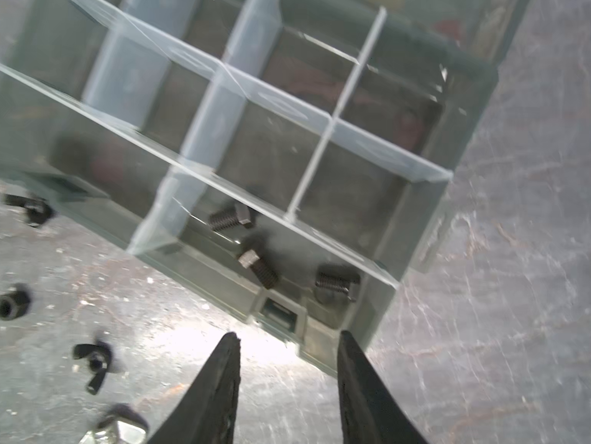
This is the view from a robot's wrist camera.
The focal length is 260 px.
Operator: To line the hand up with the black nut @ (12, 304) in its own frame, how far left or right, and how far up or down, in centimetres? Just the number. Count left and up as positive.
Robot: 23.8, -8.1
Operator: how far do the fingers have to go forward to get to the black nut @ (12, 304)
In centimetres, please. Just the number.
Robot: 9.8
